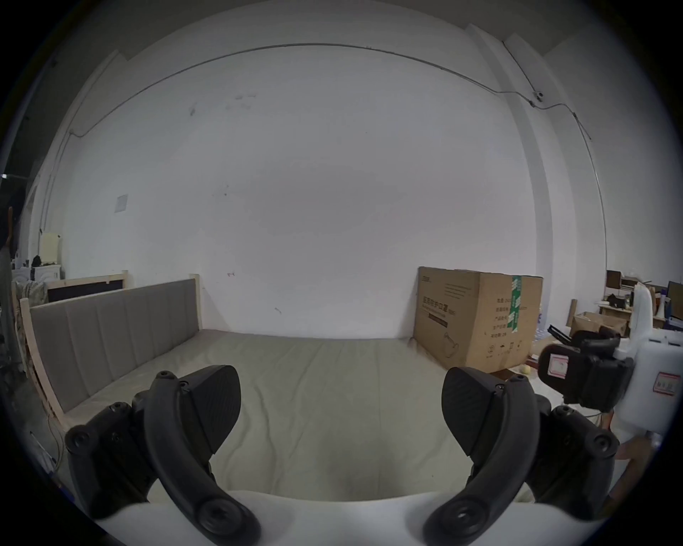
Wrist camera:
**Question:** what is distance of the surface at (280, 227) to the camera
**Answer:** 123.1 cm.

**Question:** how far apart the surface at (227, 311) and the surface at (280, 227)
**Answer:** 67.6 cm.

**Question:** Checking: how far is the surface at (376, 421) from the surface at (392, 351)?
**Answer:** 59.2 cm.

**Question:** Camera distance of the surface at (168, 203)?
**Answer:** 113.1 cm.

**Question:** What's the distance to the surface at (227, 311) from the camera position?
**Answer:** 122.9 cm.

**Question:** Depth reading at the surface at (438, 384)?
**Answer:** 72.8 cm.

**Question:** what depth is the surface at (392, 351) at
**Answer:** 109.3 cm.

**Question:** I want to know how far the surface at (376, 421) is from the camera.
**Answer:** 52.9 cm.

